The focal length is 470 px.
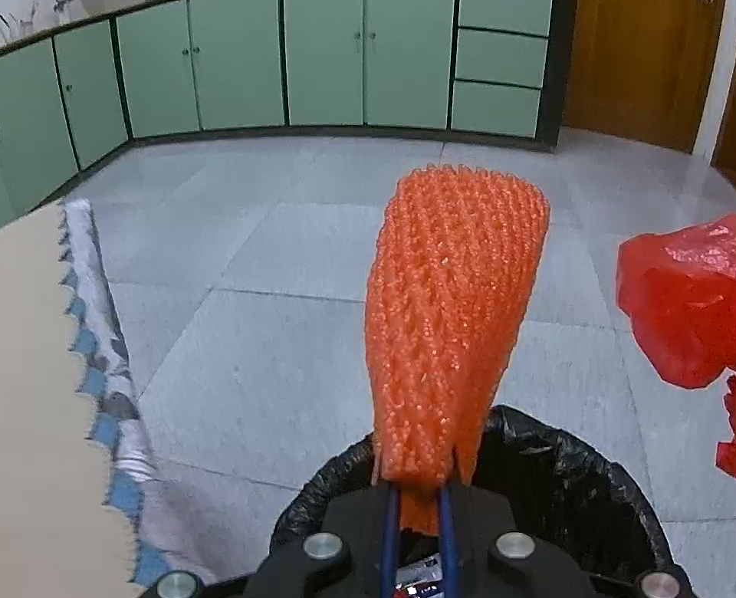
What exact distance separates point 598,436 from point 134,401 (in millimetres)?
786

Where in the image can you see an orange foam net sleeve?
[453, 314]

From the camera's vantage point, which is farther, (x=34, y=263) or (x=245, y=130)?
(x=245, y=130)

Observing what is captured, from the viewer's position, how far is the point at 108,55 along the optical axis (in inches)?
75.47

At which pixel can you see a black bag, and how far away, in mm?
(568,461), 388 mm

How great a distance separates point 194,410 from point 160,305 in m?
0.388

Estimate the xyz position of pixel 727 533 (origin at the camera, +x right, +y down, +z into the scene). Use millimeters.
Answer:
(605, 389, 550)

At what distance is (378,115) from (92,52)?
1481 mm

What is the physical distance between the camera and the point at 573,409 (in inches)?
31.75

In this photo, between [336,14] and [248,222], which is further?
[336,14]

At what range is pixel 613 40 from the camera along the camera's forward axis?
1982 millimetres

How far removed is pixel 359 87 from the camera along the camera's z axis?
1.918 meters

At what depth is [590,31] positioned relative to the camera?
1990 millimetres

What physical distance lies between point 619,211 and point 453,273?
1.606 meters

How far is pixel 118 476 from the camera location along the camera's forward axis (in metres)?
0.160

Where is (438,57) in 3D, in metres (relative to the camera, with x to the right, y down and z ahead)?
(0.268, -1.015, 1.769)

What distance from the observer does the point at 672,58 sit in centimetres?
193.7

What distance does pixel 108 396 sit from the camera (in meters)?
0.195

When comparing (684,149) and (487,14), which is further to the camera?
(684,149)
